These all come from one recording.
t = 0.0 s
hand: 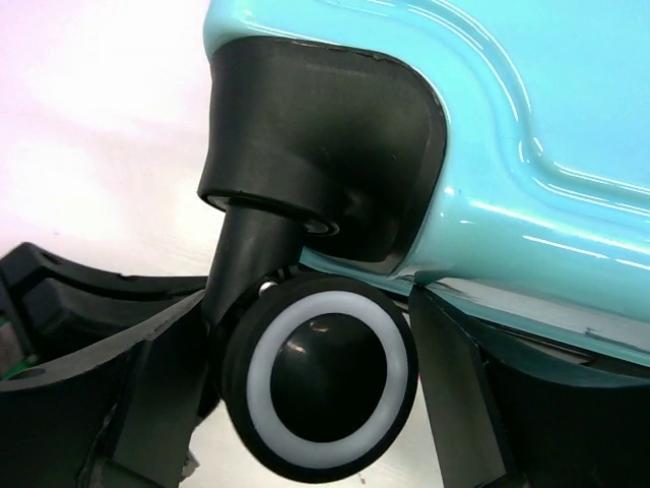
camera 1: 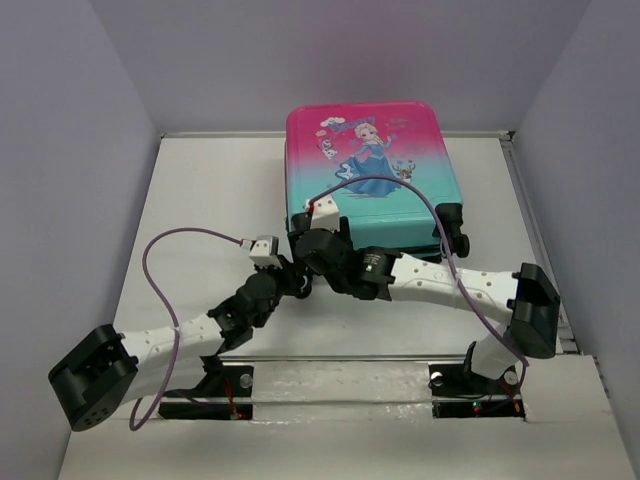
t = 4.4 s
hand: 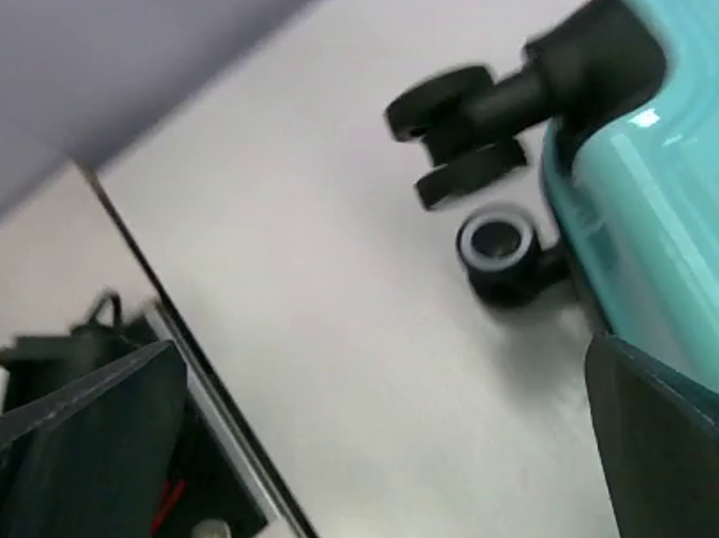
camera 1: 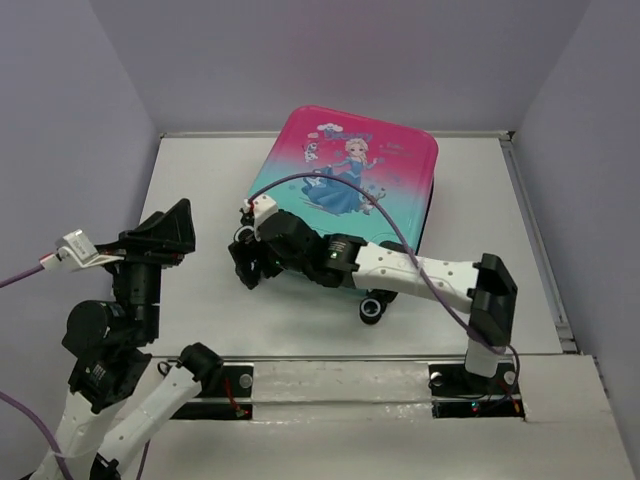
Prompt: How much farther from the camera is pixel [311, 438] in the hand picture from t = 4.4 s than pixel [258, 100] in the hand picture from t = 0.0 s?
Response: 37.8 centimetres

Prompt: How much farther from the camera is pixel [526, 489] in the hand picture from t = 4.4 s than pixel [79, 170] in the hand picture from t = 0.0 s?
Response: 7.3 centimetres

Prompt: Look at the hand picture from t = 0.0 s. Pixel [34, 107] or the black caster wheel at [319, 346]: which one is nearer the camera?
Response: the black caster wheel at [319, 346]

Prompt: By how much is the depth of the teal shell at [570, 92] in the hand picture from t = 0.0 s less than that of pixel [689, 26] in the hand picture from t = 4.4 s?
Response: 16.0 centimetres

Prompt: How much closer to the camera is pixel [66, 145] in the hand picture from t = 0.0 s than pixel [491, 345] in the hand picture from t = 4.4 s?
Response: 11.5 centimetres

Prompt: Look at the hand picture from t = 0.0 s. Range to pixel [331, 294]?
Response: 11.0 centimetres

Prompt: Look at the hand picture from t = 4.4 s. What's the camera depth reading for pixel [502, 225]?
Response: 44.6 centimetres

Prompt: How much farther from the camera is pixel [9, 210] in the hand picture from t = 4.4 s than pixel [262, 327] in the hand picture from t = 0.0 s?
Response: 55.0 centimetres

